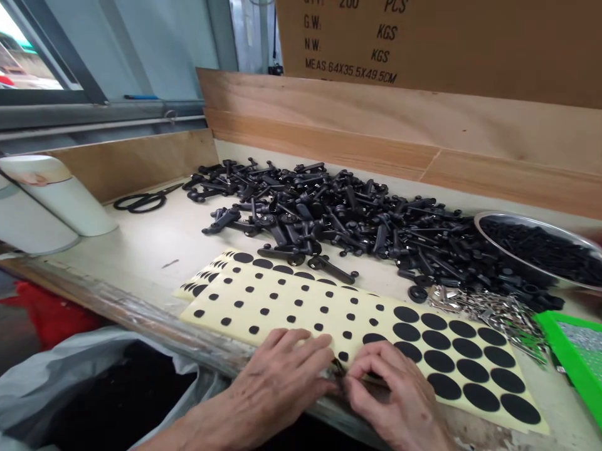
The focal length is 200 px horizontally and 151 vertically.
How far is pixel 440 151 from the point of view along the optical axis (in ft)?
1.50

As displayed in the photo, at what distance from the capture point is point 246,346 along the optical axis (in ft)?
0.88

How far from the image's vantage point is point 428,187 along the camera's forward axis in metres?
0.52

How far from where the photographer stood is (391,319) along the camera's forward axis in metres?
0.29

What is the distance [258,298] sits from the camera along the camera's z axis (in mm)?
316

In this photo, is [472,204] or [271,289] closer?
[271,289]

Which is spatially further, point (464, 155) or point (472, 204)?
point (472, 204)

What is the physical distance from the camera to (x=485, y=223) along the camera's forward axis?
0.49 m

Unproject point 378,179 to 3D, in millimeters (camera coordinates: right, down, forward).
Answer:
(226, -177, 551)

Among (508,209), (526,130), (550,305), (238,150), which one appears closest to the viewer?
(550,305)

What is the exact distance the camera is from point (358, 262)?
0.40 metres

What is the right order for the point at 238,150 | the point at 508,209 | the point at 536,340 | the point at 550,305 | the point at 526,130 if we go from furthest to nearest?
the point at 238,150 > the point at 508,209 > the point at 526,130 > the point at 550,305 > the point at 536,340

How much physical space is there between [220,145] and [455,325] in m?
0.88

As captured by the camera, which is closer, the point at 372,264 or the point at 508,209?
the point at 372,264

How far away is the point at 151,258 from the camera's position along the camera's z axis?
390mm

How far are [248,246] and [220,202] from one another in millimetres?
238

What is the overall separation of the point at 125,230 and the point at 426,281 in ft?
2.09

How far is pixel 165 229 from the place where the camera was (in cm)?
45.7

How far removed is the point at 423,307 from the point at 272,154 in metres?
0.67

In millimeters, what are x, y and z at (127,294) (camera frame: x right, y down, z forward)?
(-270, 144, 326)

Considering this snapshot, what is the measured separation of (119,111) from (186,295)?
2.129 feet

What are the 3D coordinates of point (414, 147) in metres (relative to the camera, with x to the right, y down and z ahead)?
(0.289, -0.261, 0.475)

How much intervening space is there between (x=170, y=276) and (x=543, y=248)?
2.659 ft
